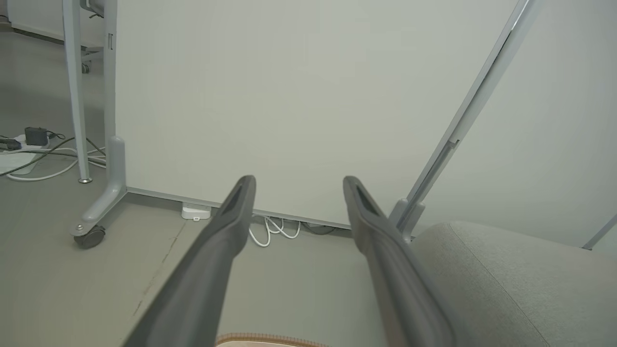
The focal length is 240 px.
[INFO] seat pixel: (x=501, y=284)
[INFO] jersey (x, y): can't see any jersey
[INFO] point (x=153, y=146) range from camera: 68.6 cm
